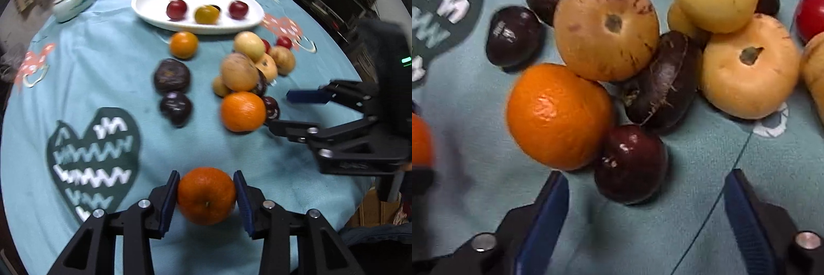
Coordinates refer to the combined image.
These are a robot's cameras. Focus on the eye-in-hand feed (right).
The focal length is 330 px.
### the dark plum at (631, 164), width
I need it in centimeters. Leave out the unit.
2.8

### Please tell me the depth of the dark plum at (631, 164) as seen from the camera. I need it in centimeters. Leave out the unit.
12.2

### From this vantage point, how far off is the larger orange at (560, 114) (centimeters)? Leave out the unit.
12.1

